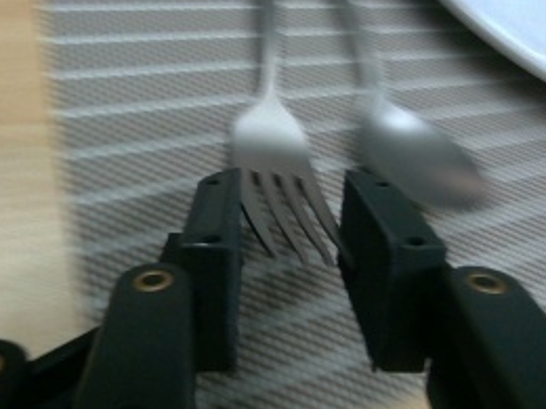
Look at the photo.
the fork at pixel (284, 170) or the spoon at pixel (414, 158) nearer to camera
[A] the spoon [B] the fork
B

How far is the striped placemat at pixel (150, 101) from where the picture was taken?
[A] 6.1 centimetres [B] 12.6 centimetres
B

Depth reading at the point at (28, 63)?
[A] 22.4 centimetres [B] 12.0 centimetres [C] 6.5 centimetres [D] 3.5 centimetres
B

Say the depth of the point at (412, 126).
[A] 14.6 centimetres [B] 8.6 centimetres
A

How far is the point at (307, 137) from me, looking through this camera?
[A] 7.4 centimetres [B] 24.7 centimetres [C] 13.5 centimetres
C

